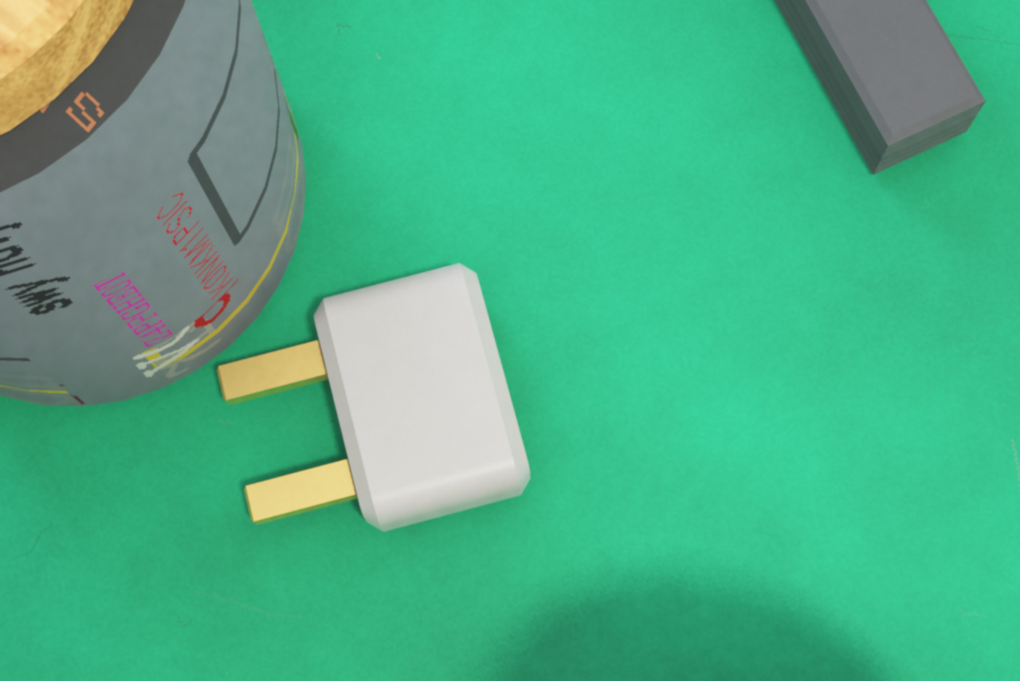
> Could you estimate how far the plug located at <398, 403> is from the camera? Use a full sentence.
The distance between the camera and the plug located at <398, 403> comes out to 0.290 m.
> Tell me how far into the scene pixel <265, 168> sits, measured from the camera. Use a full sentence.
From the lens, pixel <265, 168> is about 0.274 m away.
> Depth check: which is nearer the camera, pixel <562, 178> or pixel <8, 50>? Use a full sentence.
Between pixel <562, 178> and pixel <8, 50>, the one closer to the camera is pixel <8, 50>.
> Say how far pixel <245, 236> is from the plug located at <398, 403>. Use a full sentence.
Going straight from pixel <245, 236> to the plug located at <398, 403> covers 0.039 m.
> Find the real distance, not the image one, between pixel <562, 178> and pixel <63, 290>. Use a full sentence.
Between pixel <562, 178> and pixel <63, 290>, the distance is 0.107 m.
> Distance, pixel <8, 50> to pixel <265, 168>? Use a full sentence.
distance from pixel <8, 50> to pixel <265, 168> is roughly 0.085 m
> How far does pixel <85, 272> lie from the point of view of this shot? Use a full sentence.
Pixel <85, 272> is at a depth of 0.241 m.
